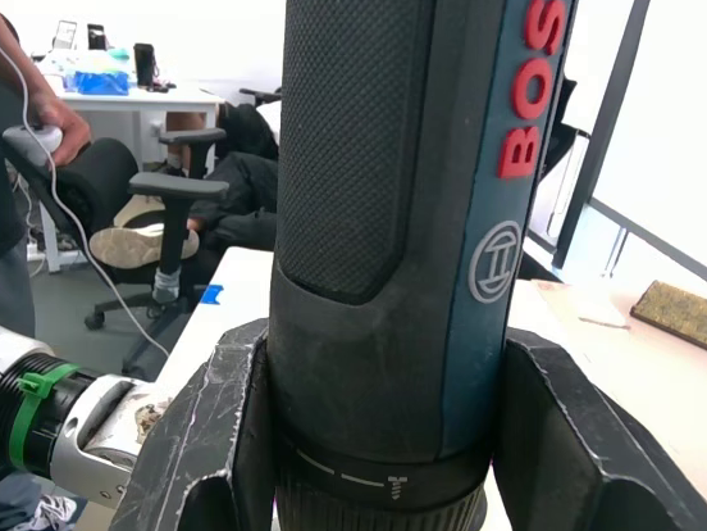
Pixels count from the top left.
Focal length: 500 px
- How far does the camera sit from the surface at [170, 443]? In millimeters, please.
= 60
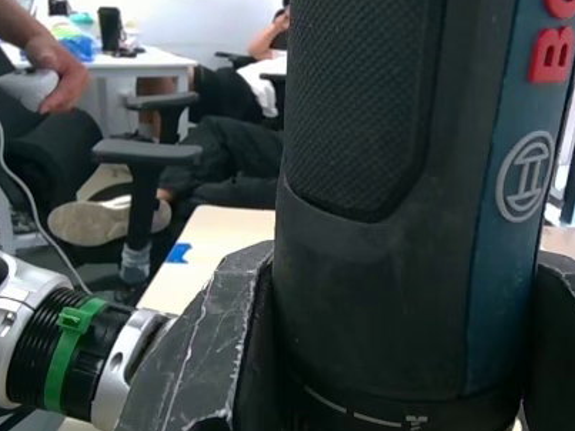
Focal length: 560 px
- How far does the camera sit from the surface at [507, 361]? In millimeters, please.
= 73
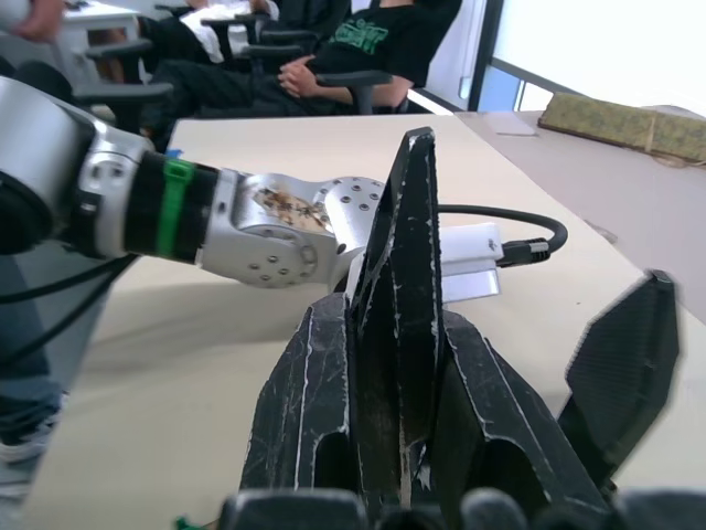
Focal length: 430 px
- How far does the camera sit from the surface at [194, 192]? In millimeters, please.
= 217
